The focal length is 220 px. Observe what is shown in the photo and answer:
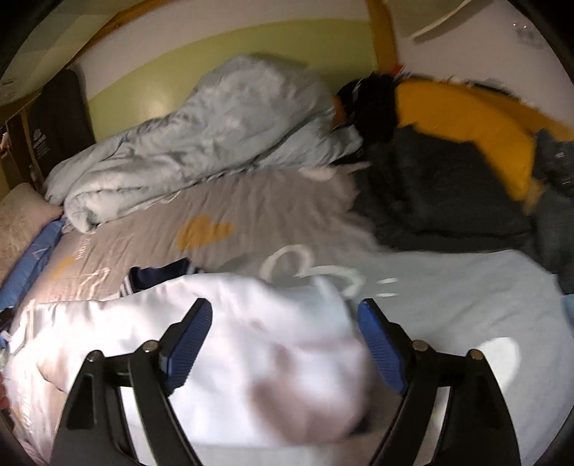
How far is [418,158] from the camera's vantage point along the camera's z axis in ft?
0.787

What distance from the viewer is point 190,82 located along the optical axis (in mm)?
700

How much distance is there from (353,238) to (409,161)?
0.141m

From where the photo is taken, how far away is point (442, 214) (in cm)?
21.8

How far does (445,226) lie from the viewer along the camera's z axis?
22.3 cm

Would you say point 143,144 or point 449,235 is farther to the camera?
point 143,144

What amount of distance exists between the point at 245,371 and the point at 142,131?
2.818 ft

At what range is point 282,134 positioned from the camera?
529 mm

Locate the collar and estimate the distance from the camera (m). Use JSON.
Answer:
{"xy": [158, 278], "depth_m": 0.294}

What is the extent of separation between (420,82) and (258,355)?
79.1 cm

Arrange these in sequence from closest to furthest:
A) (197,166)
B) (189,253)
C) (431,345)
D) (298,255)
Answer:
(431,345), (298,255), (189,253), (197,166)

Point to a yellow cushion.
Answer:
(466, 118)

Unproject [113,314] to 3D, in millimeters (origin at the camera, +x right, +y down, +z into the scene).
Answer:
(-253, 106, 238)

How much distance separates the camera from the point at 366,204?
27.9 cm

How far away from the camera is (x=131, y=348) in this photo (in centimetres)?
20.1

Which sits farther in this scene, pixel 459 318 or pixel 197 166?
pixel 197 166

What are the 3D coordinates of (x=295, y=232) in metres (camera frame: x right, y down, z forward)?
(0.018, -0.016, 0.364)

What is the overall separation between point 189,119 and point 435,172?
65.4 cm

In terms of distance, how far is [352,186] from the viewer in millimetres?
438
